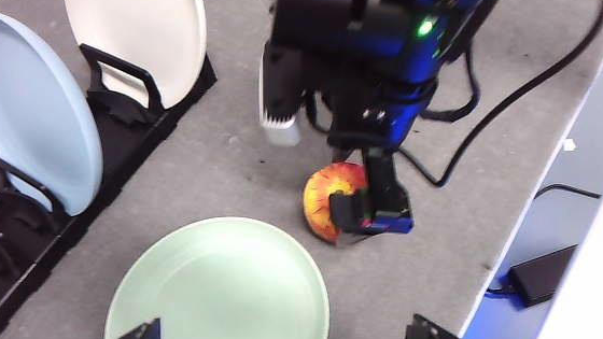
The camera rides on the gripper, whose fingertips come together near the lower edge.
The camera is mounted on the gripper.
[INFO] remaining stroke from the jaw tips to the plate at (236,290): 0.299 m
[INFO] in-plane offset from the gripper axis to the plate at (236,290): Left by 0.047 m and down by 0.139 m
